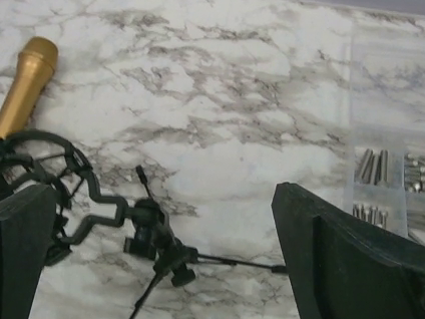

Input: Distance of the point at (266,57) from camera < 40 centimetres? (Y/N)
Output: N
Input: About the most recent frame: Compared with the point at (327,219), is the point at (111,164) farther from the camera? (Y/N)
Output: Y
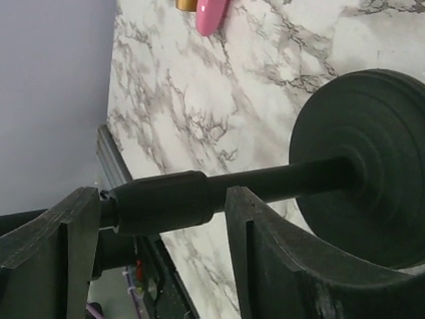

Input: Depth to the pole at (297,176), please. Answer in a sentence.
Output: I'd say 19.9 centimetres.
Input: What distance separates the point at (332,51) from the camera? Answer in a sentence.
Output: The point at (332,51) sits about 24.7 centimetres away.
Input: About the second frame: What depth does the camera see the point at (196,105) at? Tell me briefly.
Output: Close to 41.2 centimetres.
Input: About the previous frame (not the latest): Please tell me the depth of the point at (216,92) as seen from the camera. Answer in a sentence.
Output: The camera is 48.9 centimetres from the point at (216,92).
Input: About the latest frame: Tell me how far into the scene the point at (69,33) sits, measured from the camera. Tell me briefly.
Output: 66.5 centimetres or so.
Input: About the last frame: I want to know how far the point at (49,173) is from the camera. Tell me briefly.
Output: Estimated at 81.6 centimetres.
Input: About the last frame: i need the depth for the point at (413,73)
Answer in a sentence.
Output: It's roughly 20.3 centimetres from the lens.
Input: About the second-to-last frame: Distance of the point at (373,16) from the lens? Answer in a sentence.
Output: The point at (373,16) sits about 53.0 centimetres away.
